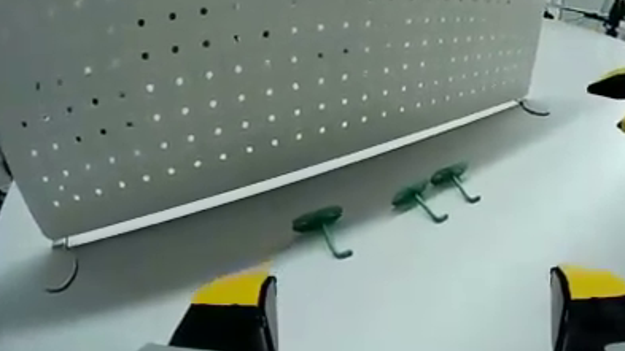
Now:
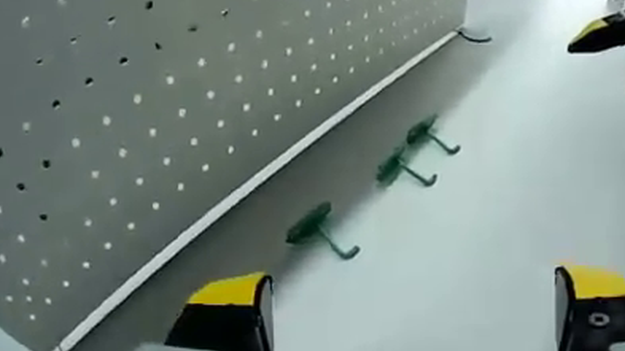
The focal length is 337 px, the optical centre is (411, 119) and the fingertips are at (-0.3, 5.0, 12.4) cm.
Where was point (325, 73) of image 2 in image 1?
[375, 106]
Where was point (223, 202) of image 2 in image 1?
[253, 185]
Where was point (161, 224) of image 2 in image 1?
[196, 181]
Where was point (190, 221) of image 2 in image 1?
[220, 190]
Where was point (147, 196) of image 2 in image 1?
[193, 152]
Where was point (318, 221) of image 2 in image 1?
[325, 221]
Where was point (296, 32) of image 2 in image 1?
[354, 63]
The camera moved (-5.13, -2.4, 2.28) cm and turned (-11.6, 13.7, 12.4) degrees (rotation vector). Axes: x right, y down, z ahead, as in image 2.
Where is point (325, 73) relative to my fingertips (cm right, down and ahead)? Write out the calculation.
Same point in image 1: (375, 106)
Lens distortion: small
With the camera's turn undone = (375, 106) rotated by (11.6, -13.7, -12.4) degrees = (278, 52)
Disparity in x = 278 - 325 = -47 px
Pixels from centre = 278 - 411 = -133 px
Depth = (focal length * move right - pixels from centre * move ahead) / disparity = (337 * (-5.13) - (-133) * 2.28) / (-47) = (-1728.81 - (-303.24)) / (-47) = -1425.57 / (-47) = 30.3 cm
Right of the camera ≈ -8.0 cm
Down from the camera ≈ -4.3 cm
From the fingertips = (right, down, depth) - fingertips = (-8.0, -4.3, 30.3) - (-0.3, 5.0, 12.4) = (-7.7, -9.3, 17.9) cm
Would closing now pinch that exact spot? no
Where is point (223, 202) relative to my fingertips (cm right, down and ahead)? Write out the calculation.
Same point in image 1: (253, 185)
Lens distortion: too large to triangulate
Estimated depth ≈ 24.7 cm
Right of the camera ≈ -15.9 cm
Down from the camera ≈ 7.0 cm
From the fingertips = (right, down, depth) - fingertips = (-15.9, 7.0, 24.7) - (-0.3, 5.0, 12.4) = (-15.6, 2.0, 12.3) cm
Would closing now pinch that exact spot? no
